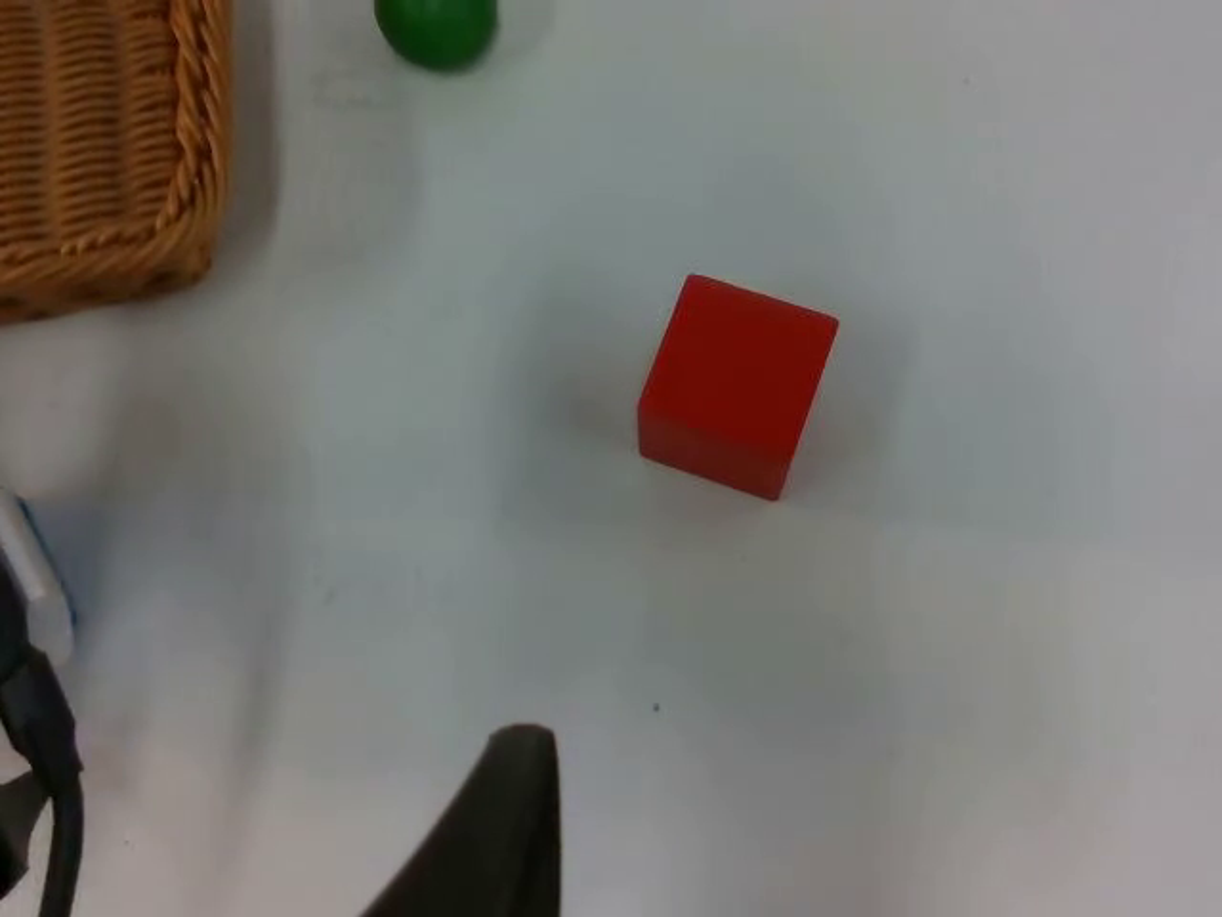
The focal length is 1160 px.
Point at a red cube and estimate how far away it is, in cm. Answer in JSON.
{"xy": [734, 383], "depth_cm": 34.4}
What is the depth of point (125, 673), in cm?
37.5
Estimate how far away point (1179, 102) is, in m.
0.42
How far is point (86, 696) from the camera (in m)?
0.37
